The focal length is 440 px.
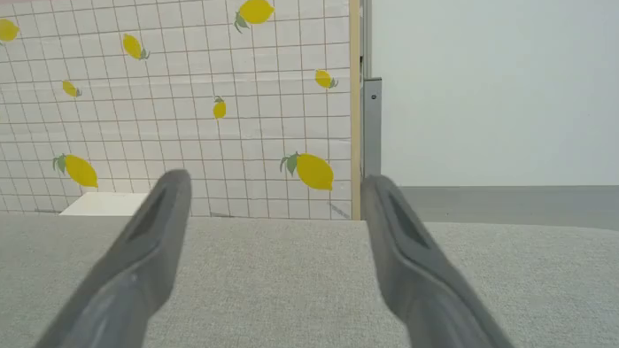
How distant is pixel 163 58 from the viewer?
2.983 ft

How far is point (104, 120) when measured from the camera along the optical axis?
98.4 centimetres

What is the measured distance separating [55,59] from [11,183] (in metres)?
0.40

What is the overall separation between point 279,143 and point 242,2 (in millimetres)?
312

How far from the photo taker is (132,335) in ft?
0.26

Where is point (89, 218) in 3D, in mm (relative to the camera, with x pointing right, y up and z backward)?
(-270, -55, -515)

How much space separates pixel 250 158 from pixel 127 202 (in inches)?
12.69

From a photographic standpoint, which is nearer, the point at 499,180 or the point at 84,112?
the point at 84,112

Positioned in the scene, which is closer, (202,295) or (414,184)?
(202,295)

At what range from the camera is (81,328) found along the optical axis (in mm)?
71

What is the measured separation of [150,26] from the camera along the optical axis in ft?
2.89

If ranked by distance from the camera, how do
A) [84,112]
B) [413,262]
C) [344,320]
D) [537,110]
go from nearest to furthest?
[413,262], [344,320], [84,112], [537,110]

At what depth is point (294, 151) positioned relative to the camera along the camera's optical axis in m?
0.97

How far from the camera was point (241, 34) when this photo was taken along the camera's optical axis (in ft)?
2.87

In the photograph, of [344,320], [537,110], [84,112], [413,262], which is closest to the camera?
[413,262]

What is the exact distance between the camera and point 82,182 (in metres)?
1.06

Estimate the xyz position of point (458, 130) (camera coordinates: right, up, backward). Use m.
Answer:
(0.363, 0.110, -1.114)

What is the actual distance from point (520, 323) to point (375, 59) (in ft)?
2.68

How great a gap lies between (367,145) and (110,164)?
0.64 metres

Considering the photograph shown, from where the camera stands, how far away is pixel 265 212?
3.440 ft

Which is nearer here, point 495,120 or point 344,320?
point 344,320

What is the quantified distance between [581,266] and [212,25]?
0.75 meters

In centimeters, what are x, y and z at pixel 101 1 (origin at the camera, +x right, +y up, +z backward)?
(-44.4, 37.0, -86.6)
